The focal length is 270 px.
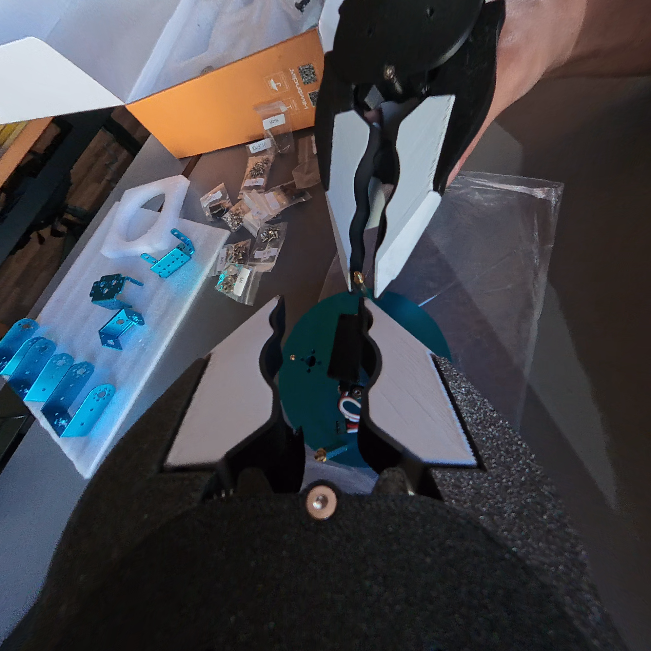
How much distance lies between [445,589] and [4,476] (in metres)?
0.533

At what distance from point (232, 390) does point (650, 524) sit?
0.234 meters

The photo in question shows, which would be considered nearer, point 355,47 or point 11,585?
point 355,47

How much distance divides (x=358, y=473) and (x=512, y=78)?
0.859 feet

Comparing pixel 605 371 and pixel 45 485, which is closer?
pixel 605 371

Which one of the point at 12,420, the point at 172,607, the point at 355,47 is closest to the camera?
the point at 172,607

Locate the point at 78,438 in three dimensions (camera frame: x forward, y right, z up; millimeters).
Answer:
(311, -281, -129)

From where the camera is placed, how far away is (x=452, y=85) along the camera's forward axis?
12.5cm

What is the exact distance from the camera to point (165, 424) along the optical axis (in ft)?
0.230

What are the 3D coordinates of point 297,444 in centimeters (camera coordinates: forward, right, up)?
(22.2, -2.3, -9.6)

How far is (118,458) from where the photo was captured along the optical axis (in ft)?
0.205

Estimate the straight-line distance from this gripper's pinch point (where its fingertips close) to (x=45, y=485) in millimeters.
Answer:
405

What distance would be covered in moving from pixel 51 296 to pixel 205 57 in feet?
1.377

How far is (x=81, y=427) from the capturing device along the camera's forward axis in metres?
0.299

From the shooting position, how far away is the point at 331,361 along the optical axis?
0.162 m

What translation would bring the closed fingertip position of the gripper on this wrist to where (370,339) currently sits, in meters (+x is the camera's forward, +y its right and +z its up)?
(-0.050, 0.017, -0.020)

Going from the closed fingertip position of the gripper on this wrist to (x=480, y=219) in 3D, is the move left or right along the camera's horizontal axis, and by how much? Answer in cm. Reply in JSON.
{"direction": "right", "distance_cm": 13.4}

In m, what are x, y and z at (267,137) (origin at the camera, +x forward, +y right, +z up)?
(0.358, -0.077, 0.247)

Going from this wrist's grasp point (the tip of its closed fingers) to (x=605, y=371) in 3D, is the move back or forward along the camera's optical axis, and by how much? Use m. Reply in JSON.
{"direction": "forward", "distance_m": 0.024}

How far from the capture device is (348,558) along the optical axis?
0.045 metres

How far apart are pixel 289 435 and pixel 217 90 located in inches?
15.63

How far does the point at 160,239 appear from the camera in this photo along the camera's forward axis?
0.356 m

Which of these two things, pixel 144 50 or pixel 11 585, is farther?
pixel 144 50

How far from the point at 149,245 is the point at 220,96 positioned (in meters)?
0.204

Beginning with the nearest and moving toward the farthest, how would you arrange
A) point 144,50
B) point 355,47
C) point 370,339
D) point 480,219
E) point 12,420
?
point 370,339 < point 355,47 < point 480,219 < point 12,420 < point 144,50

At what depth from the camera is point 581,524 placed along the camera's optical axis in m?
0.158

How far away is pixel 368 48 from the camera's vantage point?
138 millimetres
